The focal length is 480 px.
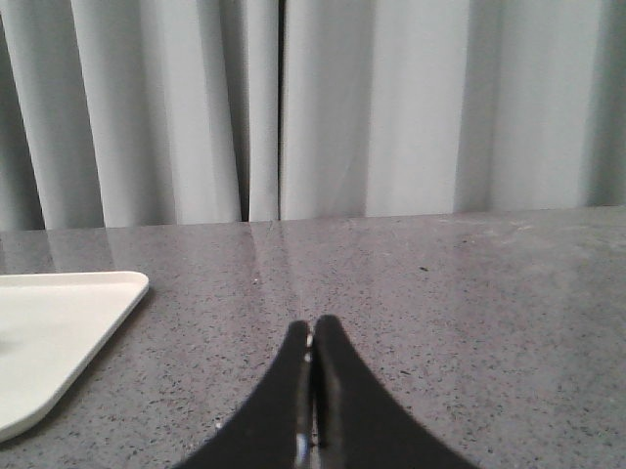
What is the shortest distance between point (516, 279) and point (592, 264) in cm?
8.7

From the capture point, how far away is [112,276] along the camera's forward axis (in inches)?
17.92

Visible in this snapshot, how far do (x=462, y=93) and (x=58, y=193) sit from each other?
1.819 ft

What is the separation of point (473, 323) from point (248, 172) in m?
0.38

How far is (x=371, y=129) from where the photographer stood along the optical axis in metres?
0.67

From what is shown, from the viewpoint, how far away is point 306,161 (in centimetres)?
63.5

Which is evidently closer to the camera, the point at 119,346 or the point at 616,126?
the point at 119,346

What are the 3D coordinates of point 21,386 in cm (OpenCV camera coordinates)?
(-18.4, 10.4, 31.0)

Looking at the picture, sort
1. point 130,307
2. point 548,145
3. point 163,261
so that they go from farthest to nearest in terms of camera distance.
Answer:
point 548,145 → point 163,261 → point 130,307

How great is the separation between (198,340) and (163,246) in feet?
0.78

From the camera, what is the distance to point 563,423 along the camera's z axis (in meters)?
0.26

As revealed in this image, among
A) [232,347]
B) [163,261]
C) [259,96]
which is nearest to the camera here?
[232,347]

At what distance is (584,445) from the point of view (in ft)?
0.80

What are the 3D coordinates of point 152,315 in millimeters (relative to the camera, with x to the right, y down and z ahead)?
(-131, 76, 402)

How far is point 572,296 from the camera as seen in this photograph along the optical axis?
401mm

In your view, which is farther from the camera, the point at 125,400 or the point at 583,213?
the point at 583,213

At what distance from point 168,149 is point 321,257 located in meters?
0.28

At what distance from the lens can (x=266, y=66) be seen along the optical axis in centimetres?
59.9

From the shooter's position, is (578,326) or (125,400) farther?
(578,326)

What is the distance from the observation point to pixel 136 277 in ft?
1.48

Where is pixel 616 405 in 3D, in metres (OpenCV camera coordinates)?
(0.170, 0.102, 0.269)

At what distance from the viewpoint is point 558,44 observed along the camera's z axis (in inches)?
23.95

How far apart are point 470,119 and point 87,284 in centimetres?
48.8
